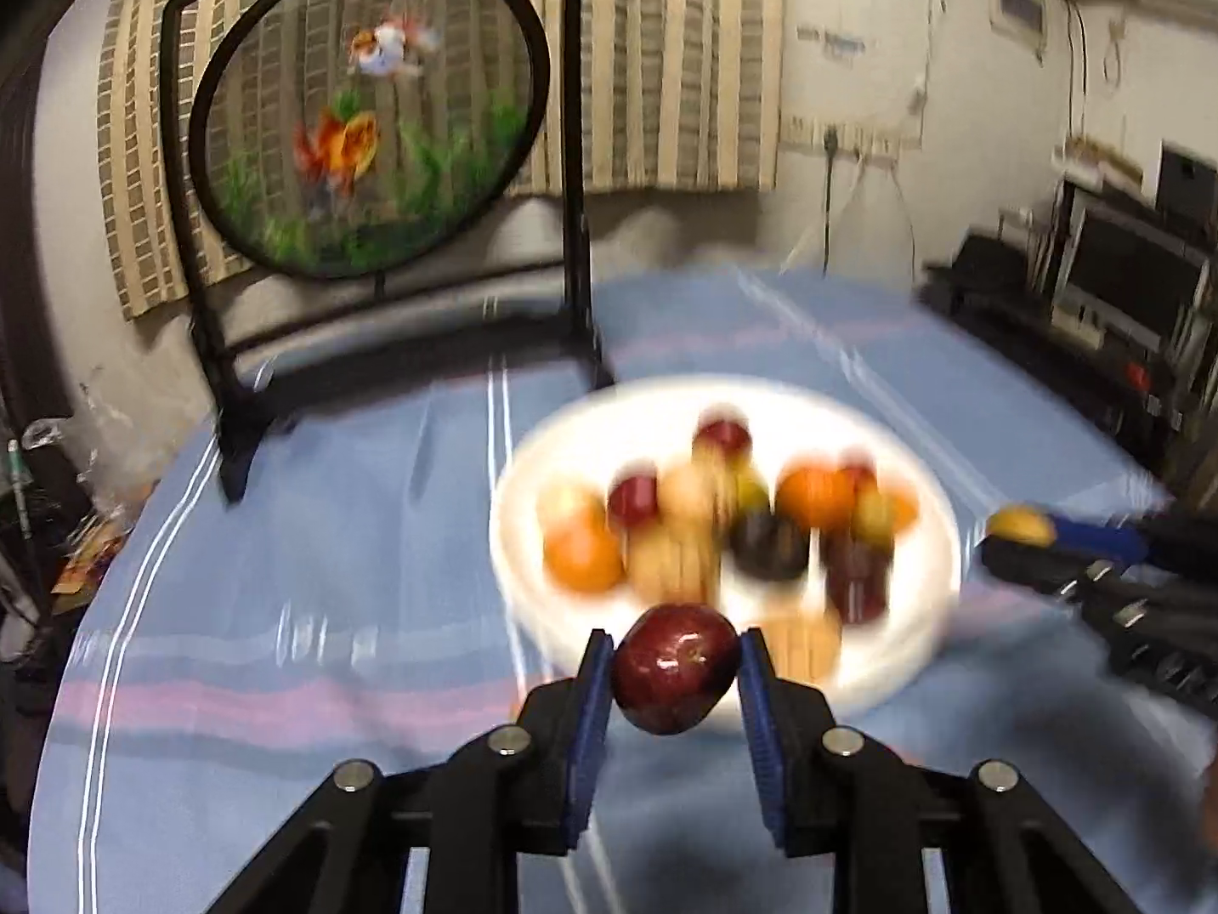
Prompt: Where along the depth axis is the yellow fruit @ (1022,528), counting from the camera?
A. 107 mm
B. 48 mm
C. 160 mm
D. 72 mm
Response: C

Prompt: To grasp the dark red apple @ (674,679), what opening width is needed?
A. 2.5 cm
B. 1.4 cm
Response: A

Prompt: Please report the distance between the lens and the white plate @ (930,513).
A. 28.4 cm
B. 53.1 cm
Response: A

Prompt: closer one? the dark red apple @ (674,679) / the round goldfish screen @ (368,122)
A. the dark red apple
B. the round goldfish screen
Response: A

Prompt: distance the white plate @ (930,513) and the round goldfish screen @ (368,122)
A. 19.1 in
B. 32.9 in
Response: A

